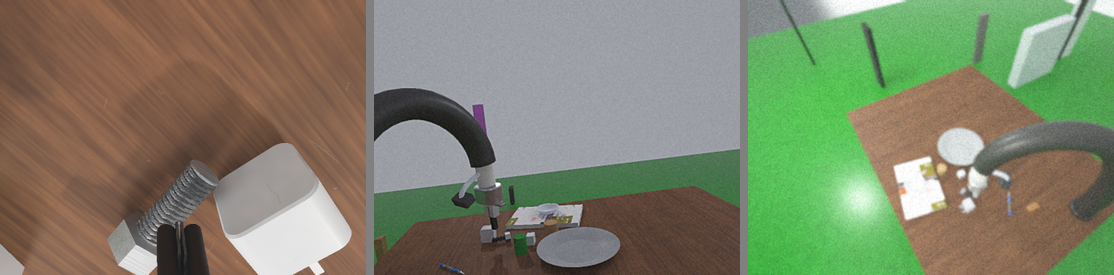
What's the length of the vector from the charger @ 280,214 to the bolt @ 168,209?
Options: 3.7 inches | 1.9 inches | 7.3 inches | 14.3 inches
1.9 inches

Give me the depth of the bolt @ 168,209.
Options: 10.0 inches | 6.6 inches
6.6 inches

In this photo, does the charger @ 280,214 lie less than 13 inches from the point the shot was taken from?
Options: Yes | No
Yes

